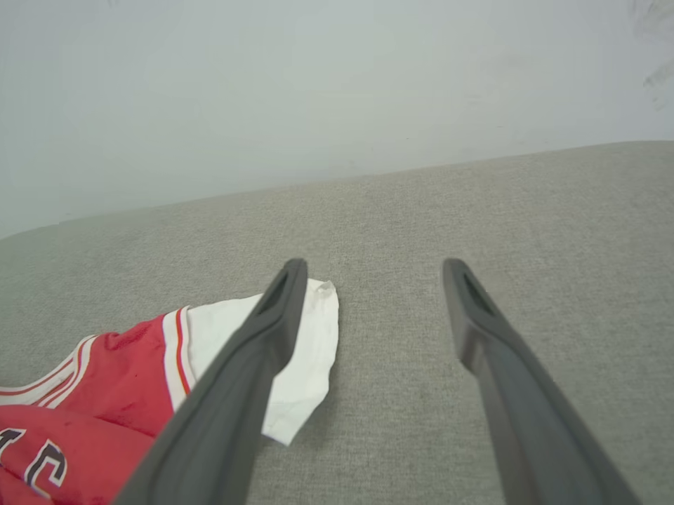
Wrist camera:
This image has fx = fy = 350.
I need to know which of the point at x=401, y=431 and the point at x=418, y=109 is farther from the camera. point at x=418, y=109
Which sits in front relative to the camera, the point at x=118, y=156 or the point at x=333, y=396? point at x=333, y=396
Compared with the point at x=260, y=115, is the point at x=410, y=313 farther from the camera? no
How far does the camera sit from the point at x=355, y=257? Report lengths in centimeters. 29.3
